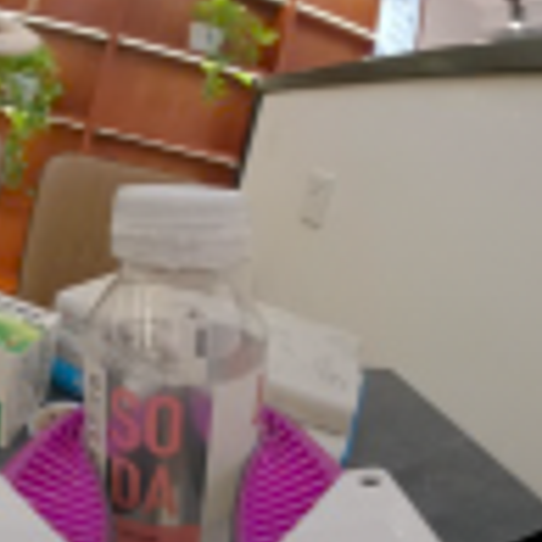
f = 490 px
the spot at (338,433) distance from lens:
0.32 meters
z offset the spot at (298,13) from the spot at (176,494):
2.14 meters
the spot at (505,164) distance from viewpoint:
0.50 meters
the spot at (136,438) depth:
0.10 meters
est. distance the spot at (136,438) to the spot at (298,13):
2.53 meters
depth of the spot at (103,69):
1.93 meters
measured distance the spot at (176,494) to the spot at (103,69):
2.17 meters
